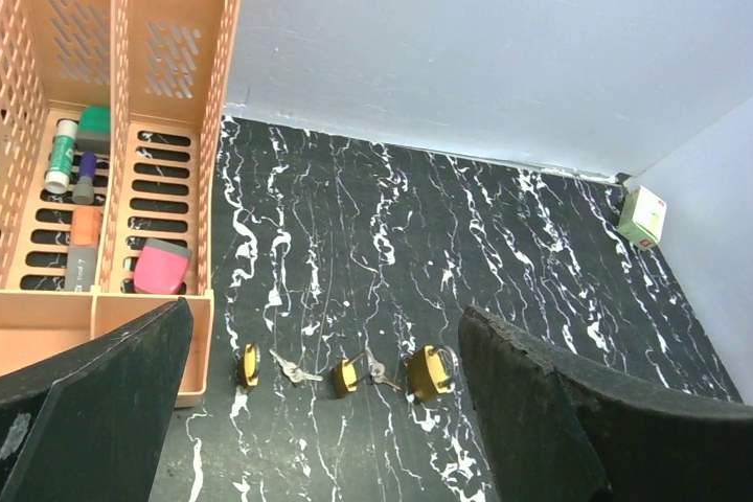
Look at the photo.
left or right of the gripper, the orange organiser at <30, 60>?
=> left
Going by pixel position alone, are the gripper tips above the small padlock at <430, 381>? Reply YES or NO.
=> YES
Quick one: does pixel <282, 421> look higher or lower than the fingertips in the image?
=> lower
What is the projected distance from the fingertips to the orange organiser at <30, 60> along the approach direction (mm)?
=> 314 millimetres
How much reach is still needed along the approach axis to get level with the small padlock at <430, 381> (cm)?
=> 10.5 centimetres
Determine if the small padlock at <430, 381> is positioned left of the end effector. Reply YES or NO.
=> NO
